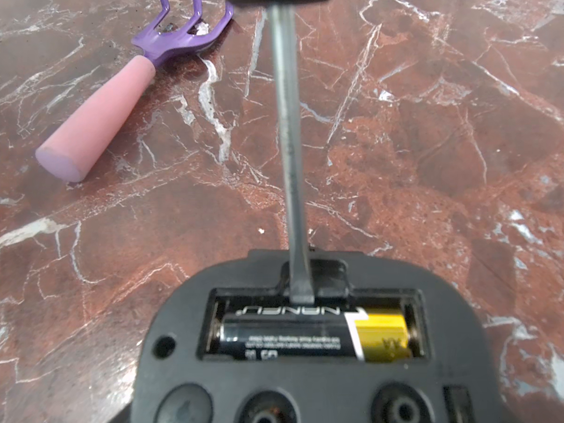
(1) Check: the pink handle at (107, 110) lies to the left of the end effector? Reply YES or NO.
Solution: YES
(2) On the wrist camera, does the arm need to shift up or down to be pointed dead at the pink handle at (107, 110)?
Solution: Up from the camera's view.
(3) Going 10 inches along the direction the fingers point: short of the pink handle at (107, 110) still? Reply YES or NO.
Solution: NO
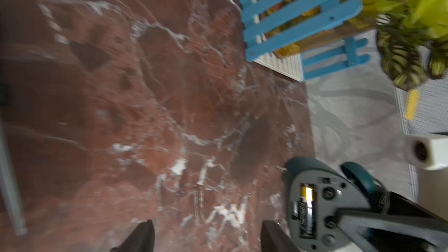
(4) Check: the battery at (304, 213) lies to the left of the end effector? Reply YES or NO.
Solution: NO
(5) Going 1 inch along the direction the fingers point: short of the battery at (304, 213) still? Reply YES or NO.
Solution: YES
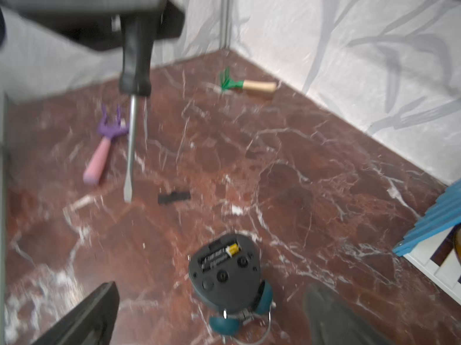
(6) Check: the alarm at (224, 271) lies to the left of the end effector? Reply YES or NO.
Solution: NO
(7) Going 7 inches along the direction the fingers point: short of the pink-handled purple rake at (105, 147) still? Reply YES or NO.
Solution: YES
